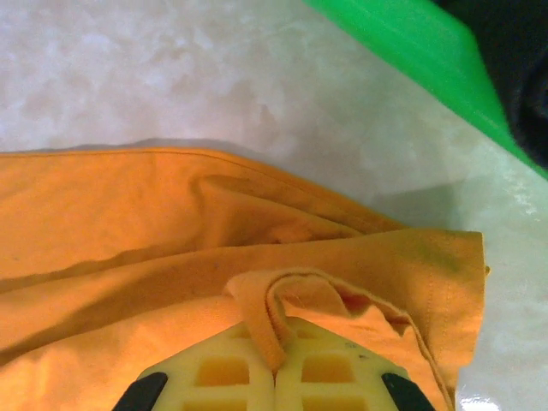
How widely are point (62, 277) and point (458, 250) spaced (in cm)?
24.2

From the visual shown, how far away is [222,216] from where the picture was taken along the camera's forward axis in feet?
0.640

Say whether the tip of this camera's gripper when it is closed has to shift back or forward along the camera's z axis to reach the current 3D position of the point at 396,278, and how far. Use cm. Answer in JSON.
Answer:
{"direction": "forward", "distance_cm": 6.9}

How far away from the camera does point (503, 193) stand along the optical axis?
0.542 feet

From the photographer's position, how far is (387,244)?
16.4cm

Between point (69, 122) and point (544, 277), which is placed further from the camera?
point (69, 122)

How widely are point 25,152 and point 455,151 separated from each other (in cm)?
26.9

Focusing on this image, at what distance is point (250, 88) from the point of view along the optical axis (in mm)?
191

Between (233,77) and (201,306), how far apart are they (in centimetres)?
13.0

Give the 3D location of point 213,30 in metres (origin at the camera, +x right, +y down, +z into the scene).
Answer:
(-0.035, -0.103, 0.193)

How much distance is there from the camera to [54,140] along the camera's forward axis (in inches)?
8.79

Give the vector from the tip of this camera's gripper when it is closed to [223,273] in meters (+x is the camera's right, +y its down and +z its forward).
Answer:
(-0.029, 0.001, 0.099)

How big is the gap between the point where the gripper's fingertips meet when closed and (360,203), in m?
0.106

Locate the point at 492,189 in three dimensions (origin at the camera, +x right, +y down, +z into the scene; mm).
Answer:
(109, -10, 166)

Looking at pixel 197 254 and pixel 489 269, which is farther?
pixel 197 254

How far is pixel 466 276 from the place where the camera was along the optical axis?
0.516ft

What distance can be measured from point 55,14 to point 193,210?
158 mm

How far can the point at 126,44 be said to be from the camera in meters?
0.206

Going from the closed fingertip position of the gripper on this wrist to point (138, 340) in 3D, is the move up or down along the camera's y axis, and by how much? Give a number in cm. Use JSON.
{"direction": "down", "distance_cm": 4.1}

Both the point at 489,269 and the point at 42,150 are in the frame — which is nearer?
the point at 489,269

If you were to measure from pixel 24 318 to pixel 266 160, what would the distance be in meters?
0.194

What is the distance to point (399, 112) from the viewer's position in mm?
174

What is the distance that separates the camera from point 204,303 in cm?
18.4

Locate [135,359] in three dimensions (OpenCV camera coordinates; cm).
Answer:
(-8.2, 8.9, 19.7)

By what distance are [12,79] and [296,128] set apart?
201 millimetres
